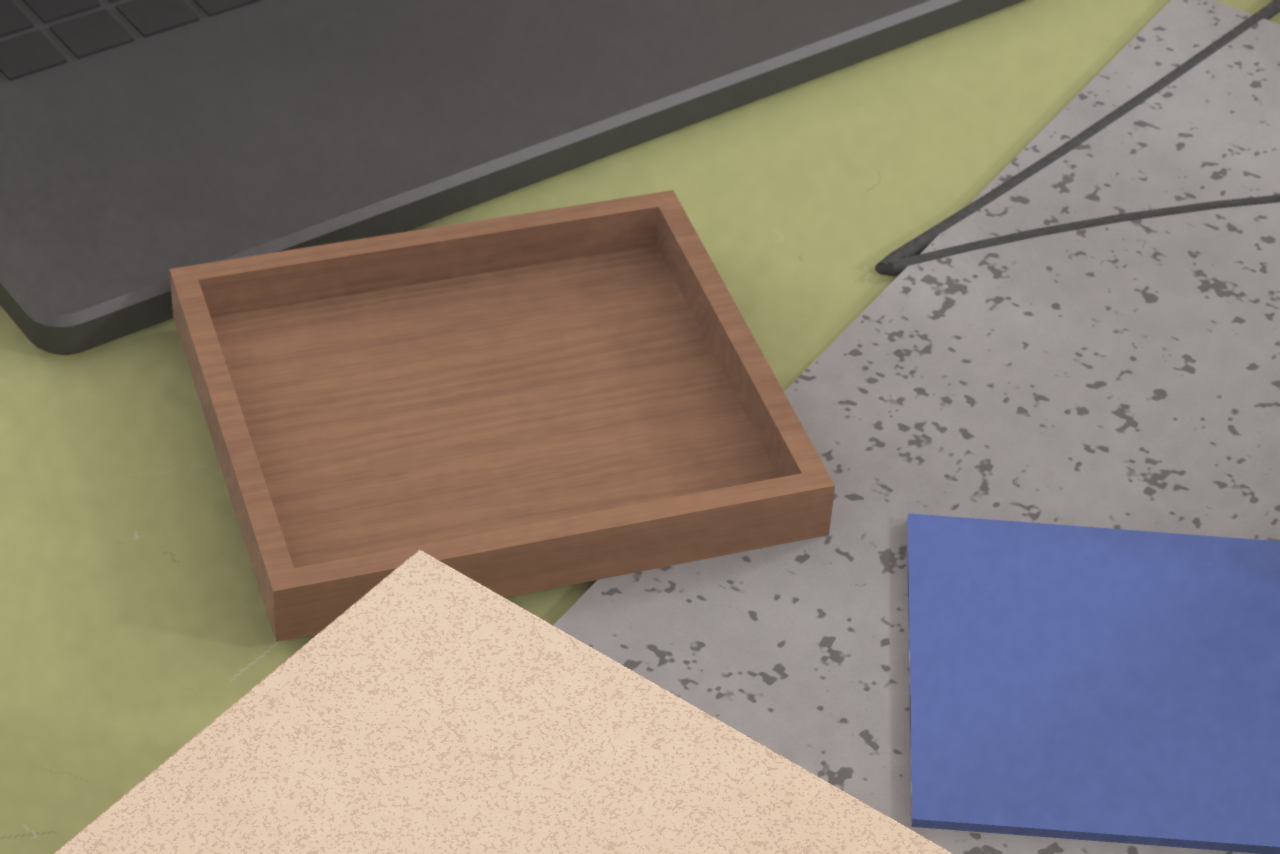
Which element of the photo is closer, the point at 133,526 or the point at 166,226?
the point at 133,526

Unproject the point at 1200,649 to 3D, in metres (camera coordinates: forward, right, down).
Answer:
(0.599, 0.117, 0.047)

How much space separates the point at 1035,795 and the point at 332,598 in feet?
0.49

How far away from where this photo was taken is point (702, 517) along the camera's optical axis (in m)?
0.61

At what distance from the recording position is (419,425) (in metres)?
0.64

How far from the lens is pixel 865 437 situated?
649 mm

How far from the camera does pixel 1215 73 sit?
2.517 feet

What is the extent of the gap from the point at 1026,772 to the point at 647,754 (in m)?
0.11

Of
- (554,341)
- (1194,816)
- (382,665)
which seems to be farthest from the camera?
(554,341)

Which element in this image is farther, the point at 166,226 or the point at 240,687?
the point at 166,226

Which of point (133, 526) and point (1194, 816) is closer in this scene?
point (1194, 816)

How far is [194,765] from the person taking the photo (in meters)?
0.48

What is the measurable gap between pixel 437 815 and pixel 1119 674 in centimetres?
17.7

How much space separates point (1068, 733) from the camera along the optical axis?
0.58 meters

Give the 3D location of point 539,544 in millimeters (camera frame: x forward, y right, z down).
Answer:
(597, -21, 25)

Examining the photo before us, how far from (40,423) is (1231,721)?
269mm

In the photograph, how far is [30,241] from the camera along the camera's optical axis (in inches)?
26.53

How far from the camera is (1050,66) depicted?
0.77 m

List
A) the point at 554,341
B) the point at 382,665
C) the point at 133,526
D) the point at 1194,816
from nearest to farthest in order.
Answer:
the point at 382,665, the point at 1194,816, the point at 133,526, the point at 554,341

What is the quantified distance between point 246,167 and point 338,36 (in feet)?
0.20

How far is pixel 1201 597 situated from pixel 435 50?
25.5 centimetres

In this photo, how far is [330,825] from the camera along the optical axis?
474mm

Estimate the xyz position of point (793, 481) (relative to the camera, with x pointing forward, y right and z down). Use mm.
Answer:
(615, 33, 12)
